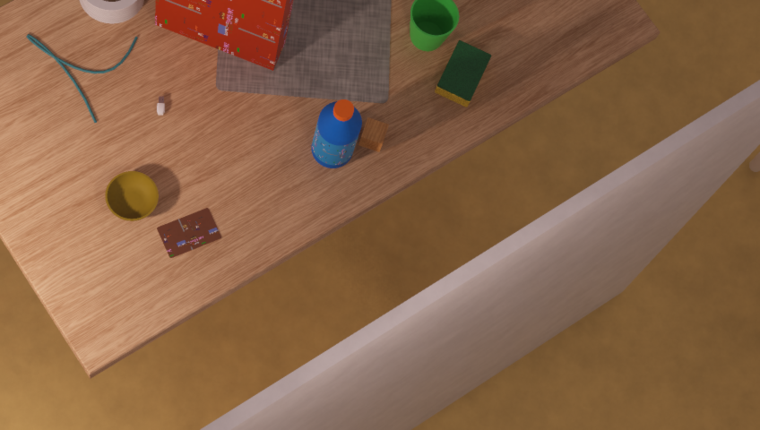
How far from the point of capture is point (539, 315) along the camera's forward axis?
2998 millimetres

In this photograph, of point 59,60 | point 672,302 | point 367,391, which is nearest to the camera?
point 367,391

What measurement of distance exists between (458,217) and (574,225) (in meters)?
1.254

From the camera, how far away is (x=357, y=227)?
11.535 feet

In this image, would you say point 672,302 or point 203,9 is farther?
point 672,302

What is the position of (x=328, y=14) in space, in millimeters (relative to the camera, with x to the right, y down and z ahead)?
(-84, -325, 2758)

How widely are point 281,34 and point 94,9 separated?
0.304 meters

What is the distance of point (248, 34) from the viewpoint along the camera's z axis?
2.623 meters

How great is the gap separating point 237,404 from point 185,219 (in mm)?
834

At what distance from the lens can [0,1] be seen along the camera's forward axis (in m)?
3.576

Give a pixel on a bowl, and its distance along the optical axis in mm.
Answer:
(132,195), 2608 mm

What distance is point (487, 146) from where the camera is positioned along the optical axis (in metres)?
3.616

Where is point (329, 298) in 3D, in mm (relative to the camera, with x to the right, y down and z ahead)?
(-103, 170, 3457)

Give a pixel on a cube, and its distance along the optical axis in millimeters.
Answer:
(374, 134), 2662 millimeters

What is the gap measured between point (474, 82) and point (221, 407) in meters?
0.982

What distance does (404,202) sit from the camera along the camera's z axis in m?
3.548

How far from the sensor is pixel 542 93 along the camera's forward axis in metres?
2.764

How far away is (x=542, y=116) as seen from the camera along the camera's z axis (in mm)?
3657

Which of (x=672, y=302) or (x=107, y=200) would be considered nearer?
(x=107, y=200)
